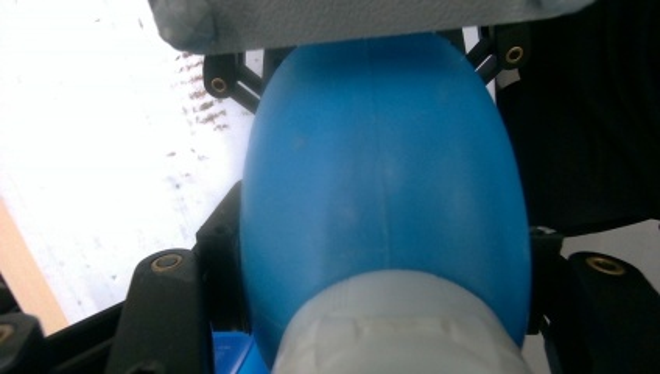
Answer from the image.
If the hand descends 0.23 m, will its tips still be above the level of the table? no
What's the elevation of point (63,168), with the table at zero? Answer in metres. about 0.00 m
